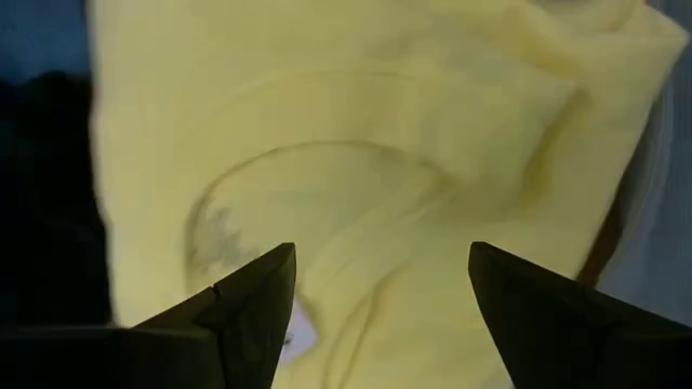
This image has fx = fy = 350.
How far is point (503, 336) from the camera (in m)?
0.087
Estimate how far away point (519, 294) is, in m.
0.080
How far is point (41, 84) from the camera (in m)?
0.188
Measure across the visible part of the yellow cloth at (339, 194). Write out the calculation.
Physical span ≈ 22.1 cm
Opposite edges: (97, 194), (614, 194)
Span in the image = 614 − 97 = 517 px
